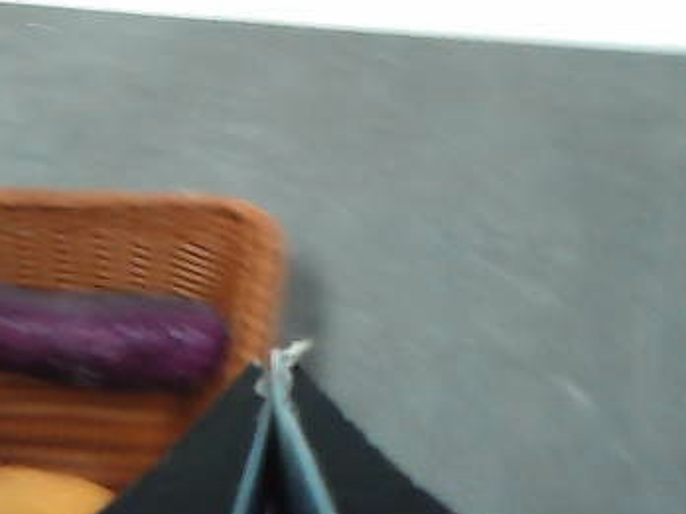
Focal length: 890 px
Operator: the camera and the eggplant at x=64, y=329 more than 0.2 m apart? Return JSON.
Robot: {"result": true}
Operator: Quick one: depth of point x=373, y=258, in metres? Return JSON.
Robot: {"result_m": 0.495}
Operator: What's the depth of the basket at x=239, y=245 in this frame, in metres? Return JSON.
Robot: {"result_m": 0.408}
Operator: What's the depth to point x=81, y=211, in metres? Return JSON.
Robot: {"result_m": 0.414}
Operator: How far does point x=665, y=227 lie from the point of view of this shot, in metres? Return JSON.
Robot: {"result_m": 0.528}
Operator: what's the real distance the eggplant at x=64, y=329 to point x=81, y=211
Measure in metres. Return JSON.
Robot: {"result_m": 0.091}
